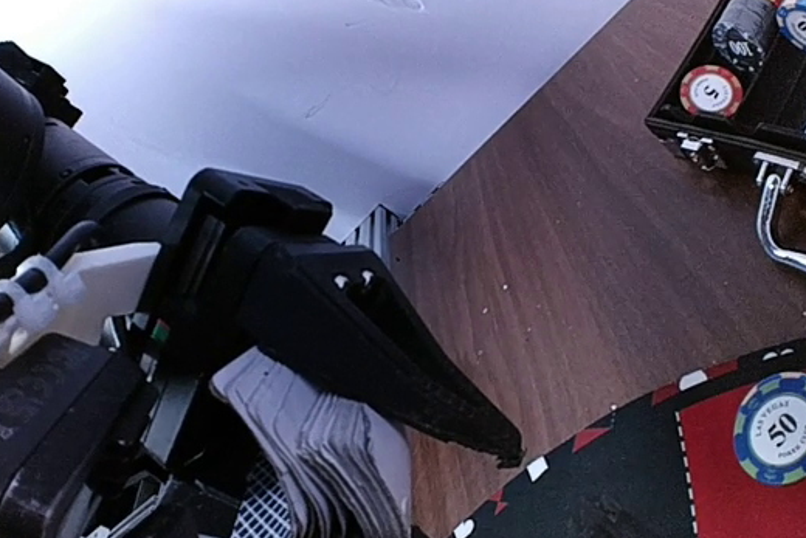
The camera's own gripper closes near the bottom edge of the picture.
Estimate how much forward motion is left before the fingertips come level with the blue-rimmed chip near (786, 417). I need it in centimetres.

4.3

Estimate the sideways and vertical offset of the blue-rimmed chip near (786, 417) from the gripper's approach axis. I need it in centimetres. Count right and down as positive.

[+14.5, +2.3]

